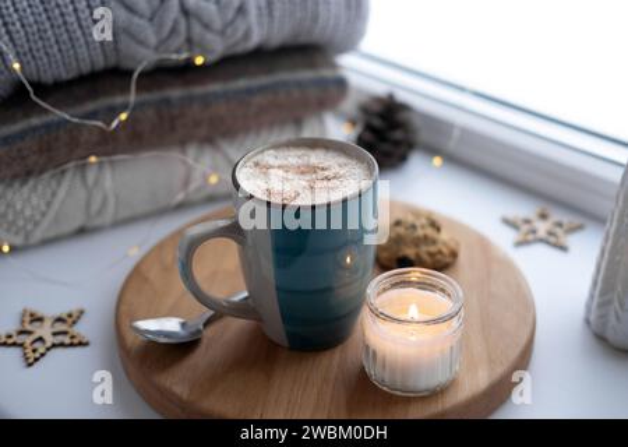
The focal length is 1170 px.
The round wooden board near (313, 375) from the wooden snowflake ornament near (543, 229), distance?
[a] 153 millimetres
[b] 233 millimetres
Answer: b
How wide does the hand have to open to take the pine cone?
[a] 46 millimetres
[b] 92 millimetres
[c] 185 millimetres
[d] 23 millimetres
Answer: a
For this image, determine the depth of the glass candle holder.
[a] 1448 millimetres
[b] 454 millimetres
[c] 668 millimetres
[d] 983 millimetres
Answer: c
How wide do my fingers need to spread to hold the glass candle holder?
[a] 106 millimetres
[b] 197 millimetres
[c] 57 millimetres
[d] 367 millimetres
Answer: c
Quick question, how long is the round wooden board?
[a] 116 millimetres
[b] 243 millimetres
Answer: b
